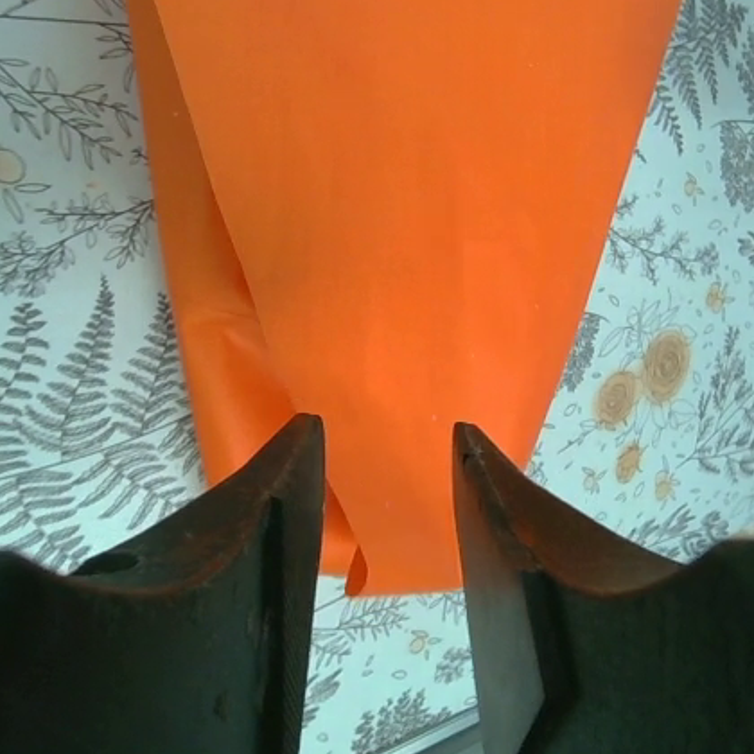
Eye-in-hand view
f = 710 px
remaining stroke from the gripper tips to the orange paper at pixel (x=329, y=302) = 0.067 m.
side shift to align with the orange paper at pixel (x=329, y=302) = Left 0.018 m.
